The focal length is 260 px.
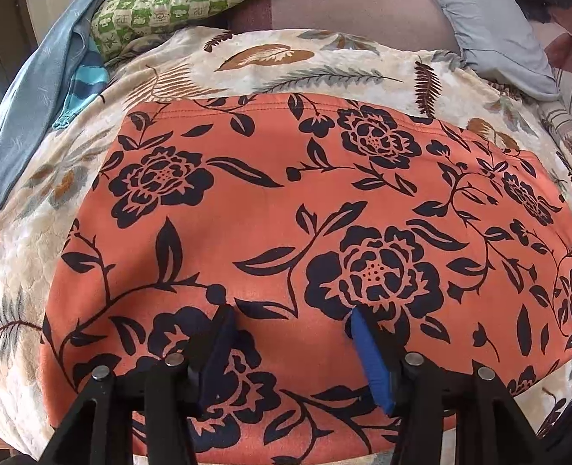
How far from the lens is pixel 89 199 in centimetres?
13.5

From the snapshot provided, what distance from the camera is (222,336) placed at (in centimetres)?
9.2

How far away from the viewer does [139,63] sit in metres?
0.317

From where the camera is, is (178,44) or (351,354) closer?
(351,354)

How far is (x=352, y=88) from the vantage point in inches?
11.92

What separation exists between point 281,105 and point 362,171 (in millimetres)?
89

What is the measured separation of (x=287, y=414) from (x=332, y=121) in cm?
20.6

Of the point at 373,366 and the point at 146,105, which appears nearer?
the point at 373,366

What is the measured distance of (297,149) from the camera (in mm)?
183

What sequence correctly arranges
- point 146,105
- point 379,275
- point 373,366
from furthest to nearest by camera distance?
point 146,105, point 379,275, point 373,366

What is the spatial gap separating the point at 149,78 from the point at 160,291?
1.254 feet

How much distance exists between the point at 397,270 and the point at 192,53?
1.558 ft

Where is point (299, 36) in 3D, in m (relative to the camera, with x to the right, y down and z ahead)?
(0.023, -0.389, 0.401)

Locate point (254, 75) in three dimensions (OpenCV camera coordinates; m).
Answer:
(-0.044, -0.217, 0.308)

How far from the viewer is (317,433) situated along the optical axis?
0.285 feet

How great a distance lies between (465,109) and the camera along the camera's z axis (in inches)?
12.43

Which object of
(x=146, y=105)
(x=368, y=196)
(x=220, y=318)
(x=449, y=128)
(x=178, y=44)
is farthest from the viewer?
(x=178, y=44)

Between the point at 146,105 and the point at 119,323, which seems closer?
the point at 119,323

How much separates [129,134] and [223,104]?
0.270 ft

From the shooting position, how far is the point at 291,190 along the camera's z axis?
16.0 cm

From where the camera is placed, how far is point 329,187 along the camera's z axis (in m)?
0.163

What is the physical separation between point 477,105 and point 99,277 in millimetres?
554

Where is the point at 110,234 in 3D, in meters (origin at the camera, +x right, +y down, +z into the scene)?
(-0.098, 0.000, 0.120)
